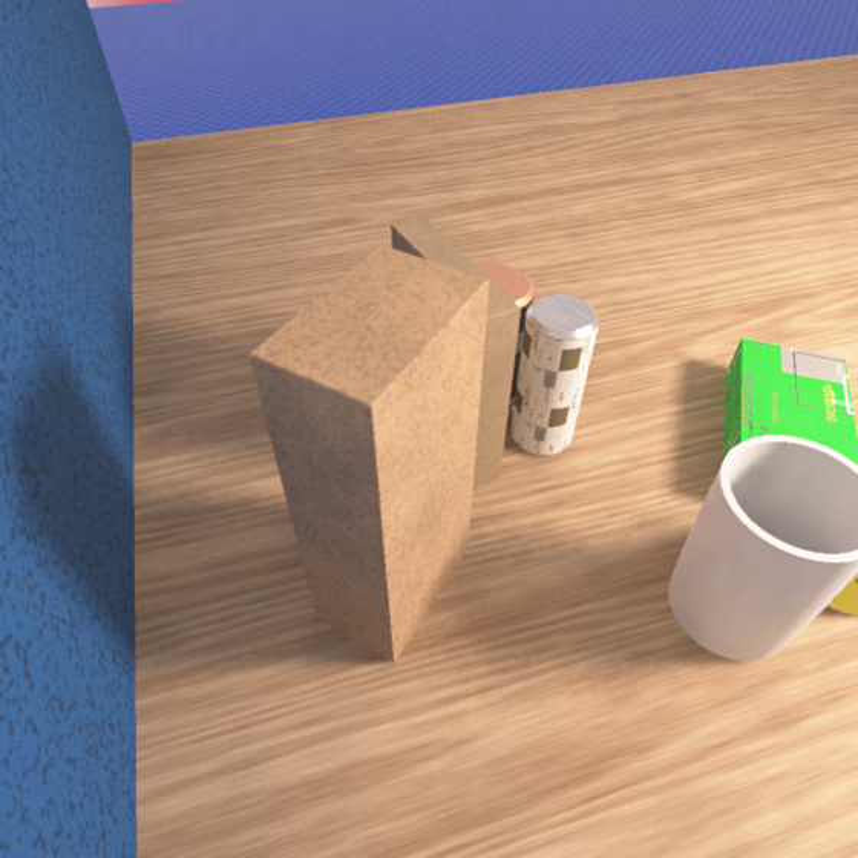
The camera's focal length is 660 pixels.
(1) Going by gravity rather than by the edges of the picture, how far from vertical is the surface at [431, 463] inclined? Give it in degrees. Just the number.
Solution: 0
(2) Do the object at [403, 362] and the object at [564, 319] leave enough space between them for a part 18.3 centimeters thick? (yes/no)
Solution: No.
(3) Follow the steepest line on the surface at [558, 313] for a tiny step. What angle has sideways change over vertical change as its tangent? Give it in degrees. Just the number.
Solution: 90
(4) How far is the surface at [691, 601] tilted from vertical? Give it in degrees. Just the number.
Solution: 2
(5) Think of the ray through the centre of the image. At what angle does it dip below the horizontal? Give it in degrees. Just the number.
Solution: 47
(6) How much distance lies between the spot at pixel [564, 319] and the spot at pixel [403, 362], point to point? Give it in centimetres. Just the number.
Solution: 23.0
